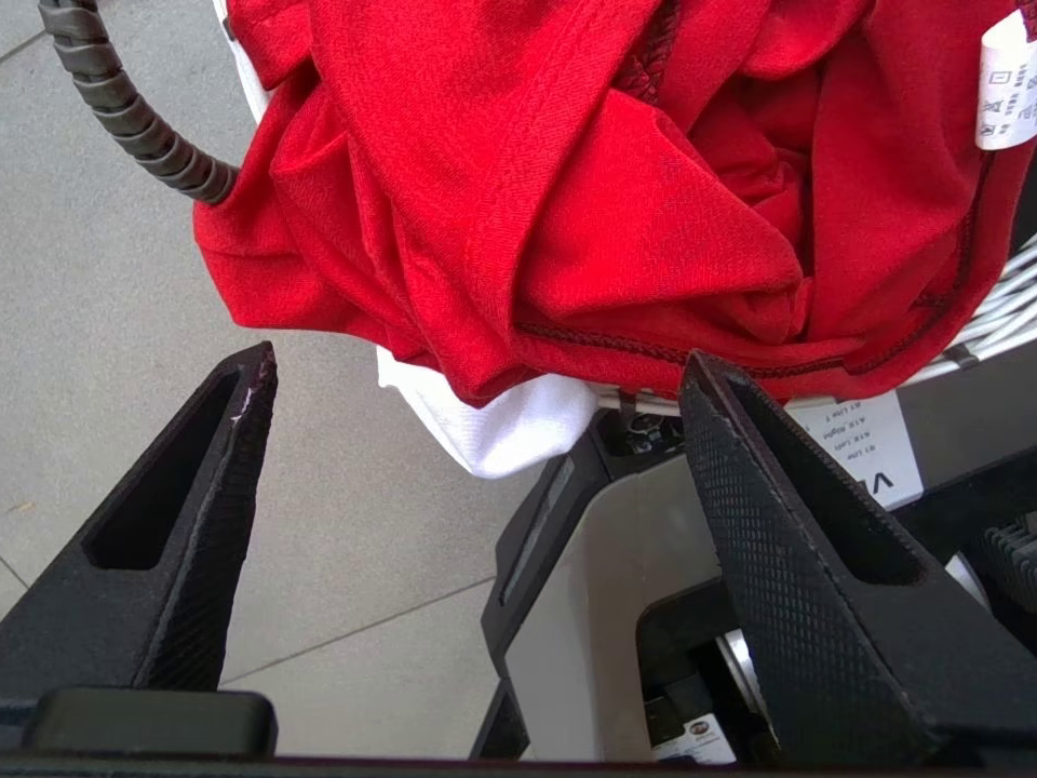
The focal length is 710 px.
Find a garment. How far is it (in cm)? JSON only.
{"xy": [582, 187], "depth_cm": 14.3}
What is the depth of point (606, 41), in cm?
13.9
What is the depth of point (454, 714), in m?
0.79
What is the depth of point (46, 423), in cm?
61.5
